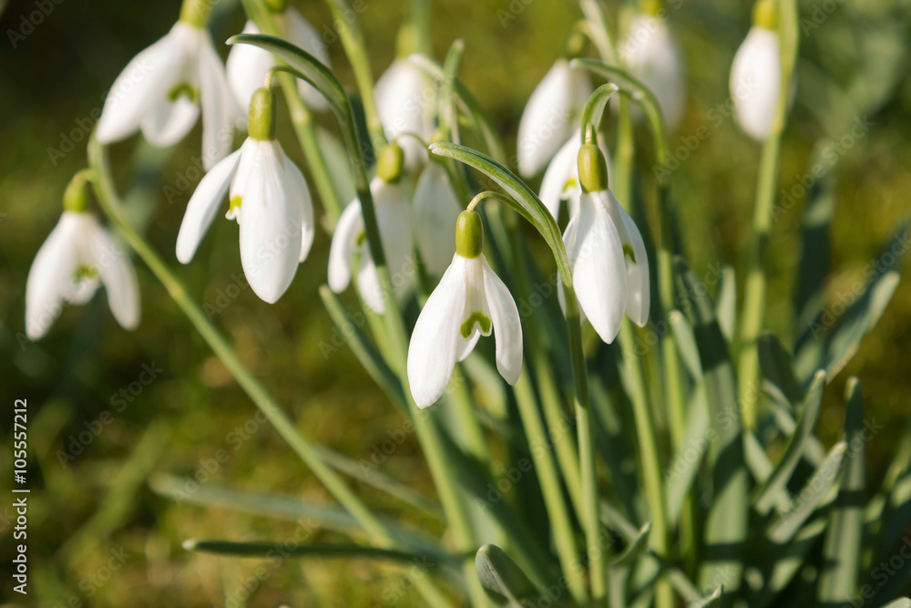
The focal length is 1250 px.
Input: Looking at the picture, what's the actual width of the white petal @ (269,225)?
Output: about 8 millimetres
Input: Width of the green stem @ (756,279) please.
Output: about 3 millimetres
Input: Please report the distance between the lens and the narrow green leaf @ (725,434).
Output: about 208 millimetres
